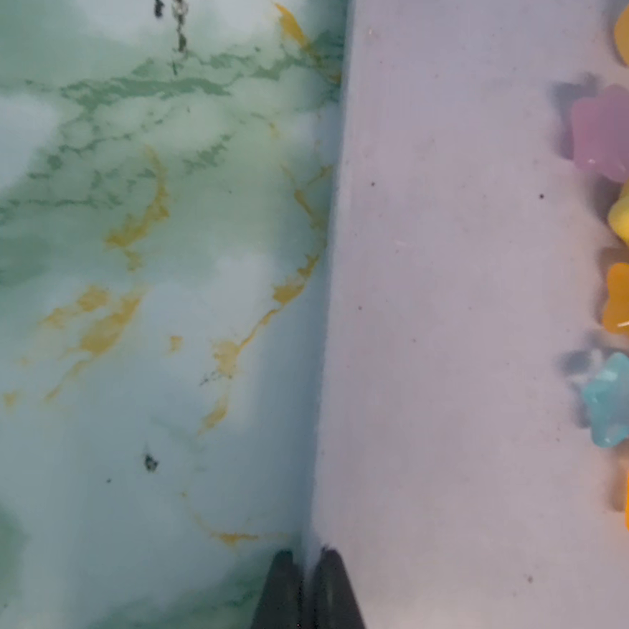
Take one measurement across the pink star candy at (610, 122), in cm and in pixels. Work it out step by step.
Real span ≈ 2.1 cm
Opposite edges: (594, 171), (623, 88)
Span in the image = √((623 - 594)² + (171 - 88)²) = 88 px
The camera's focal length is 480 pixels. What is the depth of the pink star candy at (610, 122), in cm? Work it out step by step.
Depth = focal length · real span / span in the image = 480 · 2.1 / 88 = 11.5 cm
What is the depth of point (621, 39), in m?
0.118
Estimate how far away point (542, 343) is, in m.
0.115
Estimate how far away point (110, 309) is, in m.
0.096
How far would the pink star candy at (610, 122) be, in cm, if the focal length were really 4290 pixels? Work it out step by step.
Depth = focal length · real span / span in the image = 4290 · 2.1 / 88 = 102.4 cm
